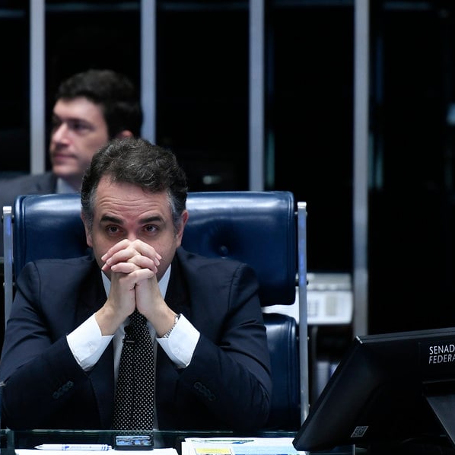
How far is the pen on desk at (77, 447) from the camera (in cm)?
839.2
